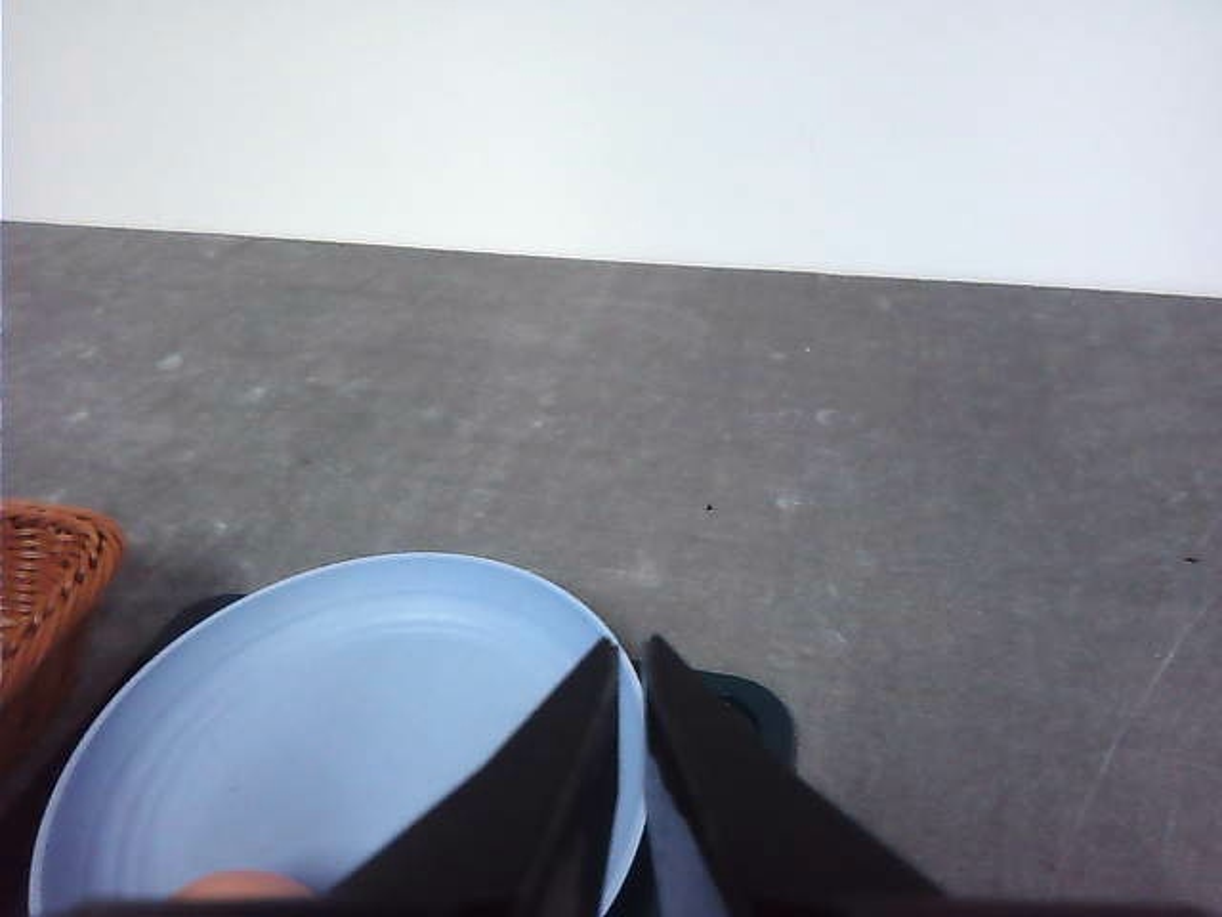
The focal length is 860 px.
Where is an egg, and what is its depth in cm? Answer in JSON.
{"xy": [239, 885], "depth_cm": 24.8}
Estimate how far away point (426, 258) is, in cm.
70.7
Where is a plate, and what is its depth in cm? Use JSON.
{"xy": [346, 709], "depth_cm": 33.8}
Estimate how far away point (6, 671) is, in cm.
29.2
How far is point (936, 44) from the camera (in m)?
0.564
